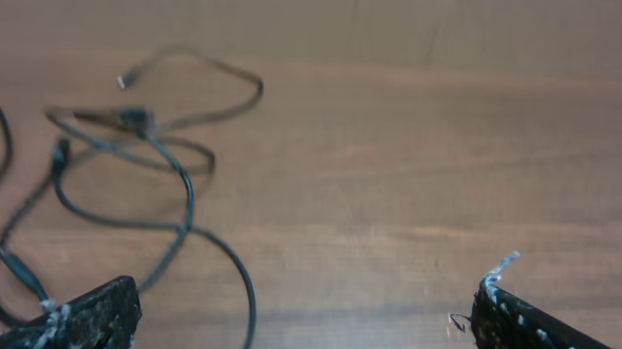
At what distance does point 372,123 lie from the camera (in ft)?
1.41

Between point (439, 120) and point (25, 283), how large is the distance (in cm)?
45.2

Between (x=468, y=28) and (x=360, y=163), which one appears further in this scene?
(x=468, y=28)

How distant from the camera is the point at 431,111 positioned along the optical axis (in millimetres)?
474

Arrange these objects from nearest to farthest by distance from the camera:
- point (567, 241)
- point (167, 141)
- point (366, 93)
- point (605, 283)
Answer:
point (605, 283)
point (567, 241)
point (167, 141)
point (366, 93)

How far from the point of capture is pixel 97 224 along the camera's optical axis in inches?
10.46

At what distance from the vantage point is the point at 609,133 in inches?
18.80

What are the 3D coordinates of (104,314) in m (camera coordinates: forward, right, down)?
(0.079, -0.048, 0.033)

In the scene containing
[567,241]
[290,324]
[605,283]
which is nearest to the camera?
[290,324]

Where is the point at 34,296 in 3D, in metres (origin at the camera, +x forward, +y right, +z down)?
(0.215, -0.176, 0.078)

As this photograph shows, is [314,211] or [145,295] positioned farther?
[314,211]

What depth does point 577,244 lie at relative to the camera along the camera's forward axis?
304 millimetres

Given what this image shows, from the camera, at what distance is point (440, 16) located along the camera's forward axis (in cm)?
56.0

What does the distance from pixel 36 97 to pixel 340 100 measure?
0.37 meters

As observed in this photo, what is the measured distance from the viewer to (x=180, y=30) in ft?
1.73

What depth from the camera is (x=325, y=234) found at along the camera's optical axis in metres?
0.28

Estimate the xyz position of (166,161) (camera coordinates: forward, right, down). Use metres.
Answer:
(0.333, -0.141, -0.012)

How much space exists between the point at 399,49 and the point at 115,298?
0.59m

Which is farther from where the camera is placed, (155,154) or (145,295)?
(155,154)

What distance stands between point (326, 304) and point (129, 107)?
0.33 meters

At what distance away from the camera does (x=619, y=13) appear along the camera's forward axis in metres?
0.59

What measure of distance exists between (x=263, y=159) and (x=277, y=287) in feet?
0.48

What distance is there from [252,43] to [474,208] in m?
0.41
